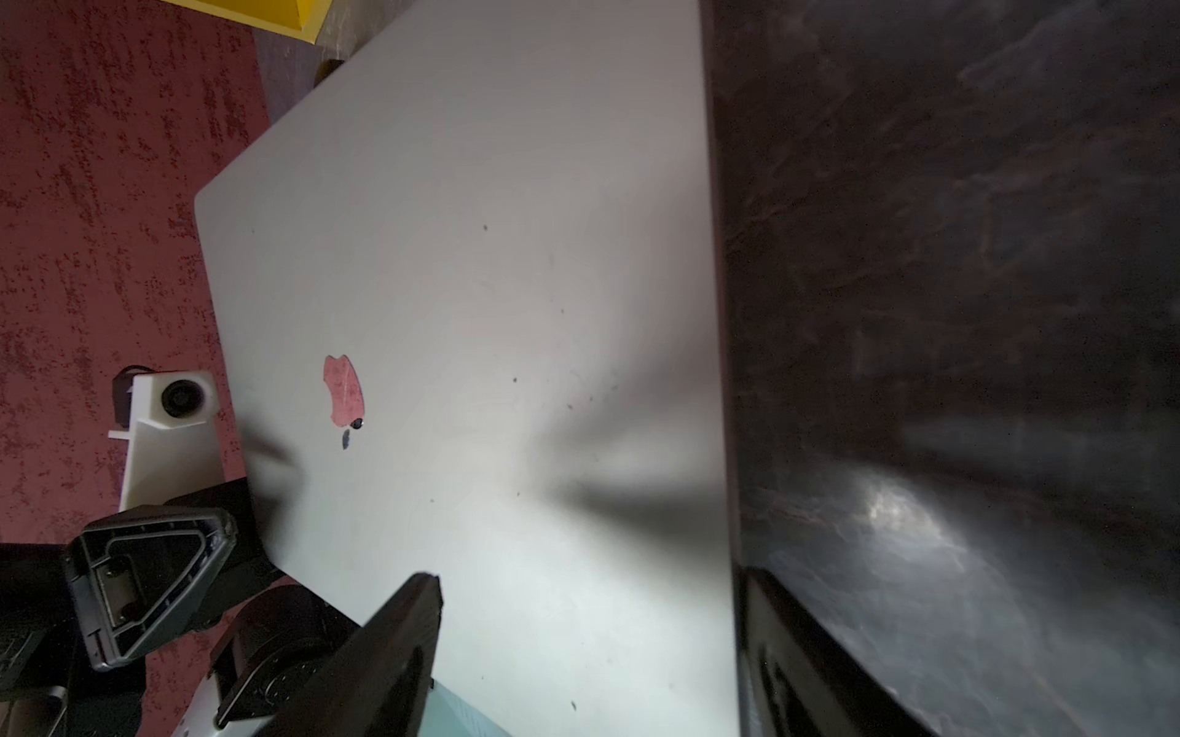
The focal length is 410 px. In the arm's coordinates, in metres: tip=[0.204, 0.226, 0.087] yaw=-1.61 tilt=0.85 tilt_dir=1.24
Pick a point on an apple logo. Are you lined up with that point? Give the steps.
Apple logo: pixel (342, 382)
Going straight down, the gripper lands at: (623, 568)
Error right in the image ≈ -0.134 m
Error up in the image ≈ 0.021 m
Image right, in the arm's axes = (cos(yaw), sin(yaw)) = (cos(-1.61), sin(-1.61)) = (-0.039, -0.999)
Image up, in the arm's axes = (-sin(yaw), cos(yaw)) = (0.999, -0.039)
Move = error right × image right + error up × image up = -0.134 × (-0.039, -0.999) + 0.021 × (0.999, -0.039) = (0.026, 0.133) m
Goal = tip + move = (0.204, 0.226) + (0.026, 0.133) = (0.230, 0.359) m
Distance to move = √(0.026² + 0.133²) = 0.136 m
Lined up (within 0.02 m)? 0.136 ≥ 0.02, so no
